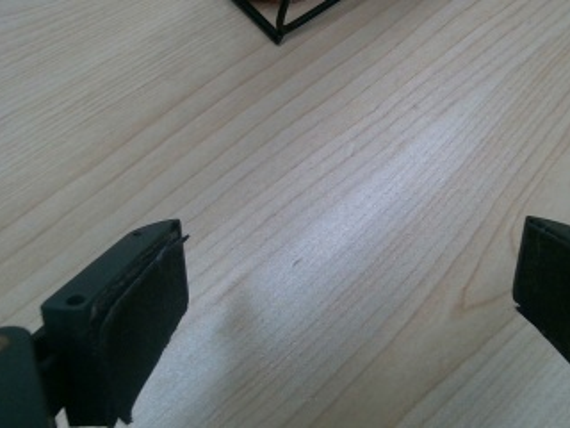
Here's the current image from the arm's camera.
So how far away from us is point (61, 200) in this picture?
15.2 centimeters
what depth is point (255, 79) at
16.5 centimeters
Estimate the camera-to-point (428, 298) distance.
13.0 centimeters
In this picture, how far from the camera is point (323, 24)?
17.2 centimeters
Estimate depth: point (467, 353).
12.3 centimeters
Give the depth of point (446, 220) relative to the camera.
13.8 centimeters
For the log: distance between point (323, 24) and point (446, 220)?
10.3 centimeters
